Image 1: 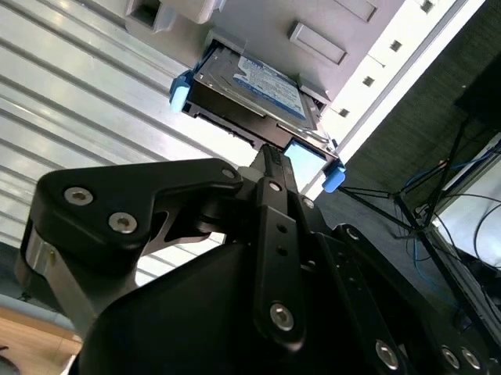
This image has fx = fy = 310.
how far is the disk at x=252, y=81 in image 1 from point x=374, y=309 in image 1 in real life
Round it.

Approximately 7 inches.

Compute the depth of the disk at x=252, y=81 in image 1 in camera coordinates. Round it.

Roughly 9 inches.

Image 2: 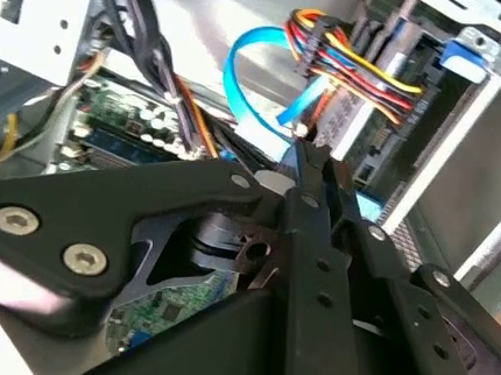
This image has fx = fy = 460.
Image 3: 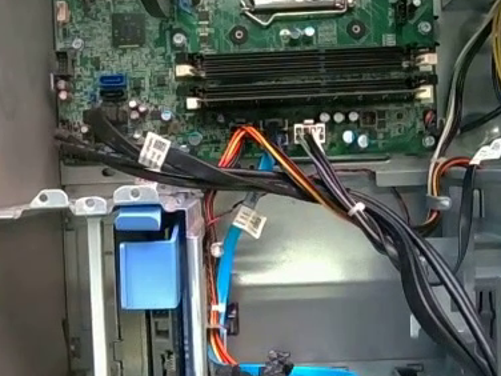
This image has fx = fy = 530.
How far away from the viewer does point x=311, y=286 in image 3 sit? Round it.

The camera is 14 inches from point x=311, y=286 in image 3.

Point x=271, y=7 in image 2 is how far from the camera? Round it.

About 13 inches from the camera.

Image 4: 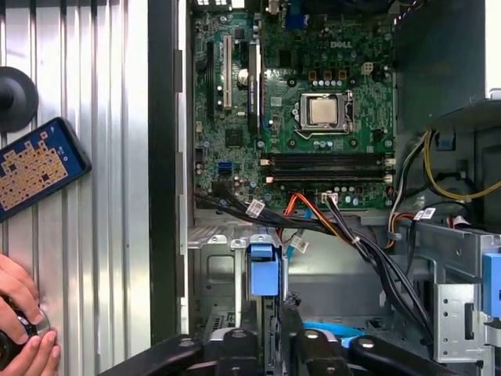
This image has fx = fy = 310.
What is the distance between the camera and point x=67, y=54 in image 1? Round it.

12 inches or so.

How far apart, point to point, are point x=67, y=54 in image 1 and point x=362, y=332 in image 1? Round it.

Close to 14 inches.

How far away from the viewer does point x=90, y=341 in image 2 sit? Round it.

The camera is 3 inches from point x=90, y=341 in image 2.

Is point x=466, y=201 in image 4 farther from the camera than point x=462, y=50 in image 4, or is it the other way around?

Point x=466, y=201 in image 4 is more distant.

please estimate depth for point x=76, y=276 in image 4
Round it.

It's 16 inches away.

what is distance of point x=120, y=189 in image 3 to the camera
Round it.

Point x=120, y=189 in image 3 sits about 8 inches away.

